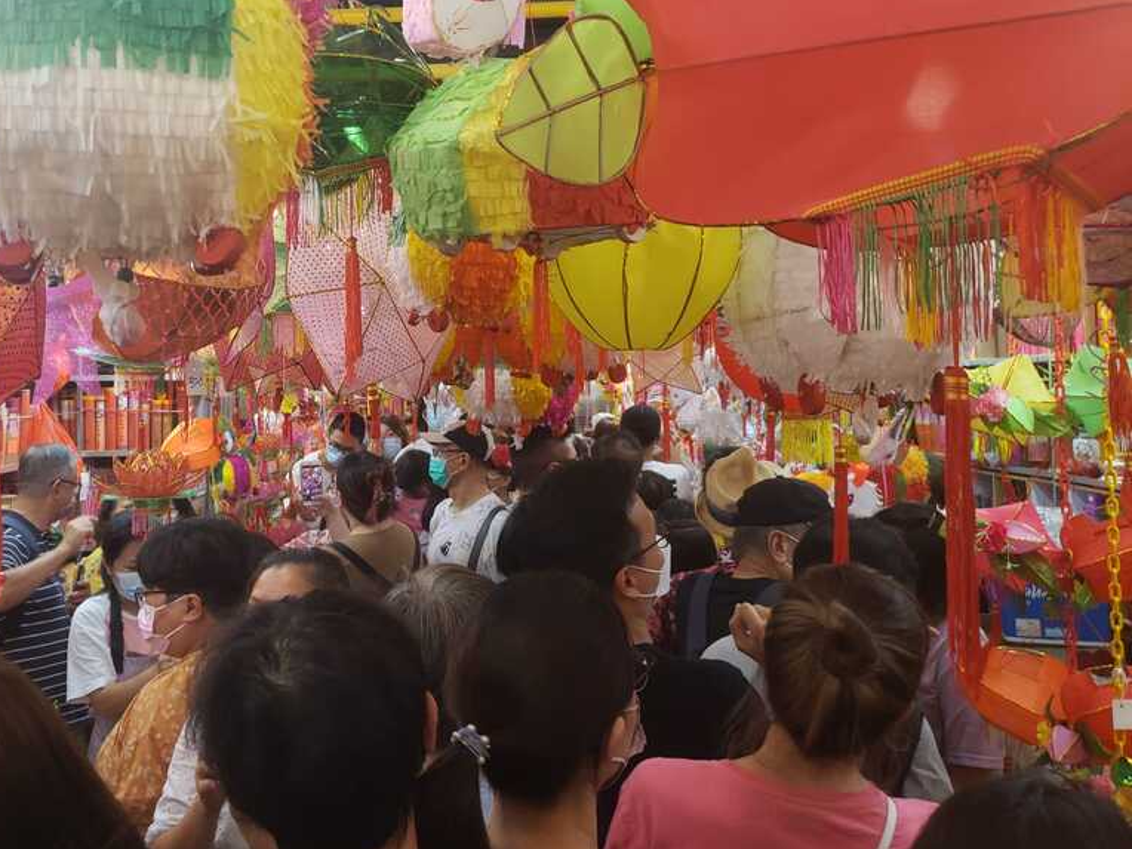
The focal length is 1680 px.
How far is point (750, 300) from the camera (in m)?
3.58
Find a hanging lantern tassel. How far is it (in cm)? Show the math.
Position in the image: (960, 528)
Edges: (954, 368), (966, 685)
Apparent size = sqrt((966 - 954)^2 + (685 - 368)^2) = 317 px
Physical size ≈ 54.0 cm
Distance = focal length * physical size / apparent size = 1680 * 54.0 / 317 = 286.2 cm
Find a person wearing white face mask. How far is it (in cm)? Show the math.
Position in the image: (180, 639)
Edges: (129, 817), (212, 517)
Apparent size = sqrt((212 - 129)^2 + (817 - 517)^2) = 311 px
Physical size ≈ 61.9 cm
Distance = focal length * physical size / apparent size = 1680 * 61.9 / 311 = 334.4 cm
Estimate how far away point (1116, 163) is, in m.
2.36
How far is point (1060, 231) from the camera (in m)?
2.41
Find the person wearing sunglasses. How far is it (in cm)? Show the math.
Position in the image: (39, 575)
Edges: (42, 445), (80, 738)
Apparent size = sqrt((80 - 42)^2 + (738 - 445)^2) = 295 px
Physical size ≈ 75.6 cm
Distance = focal length * physical size / apparent size = 1680 * 75.6 / 295 = 430.5 cm
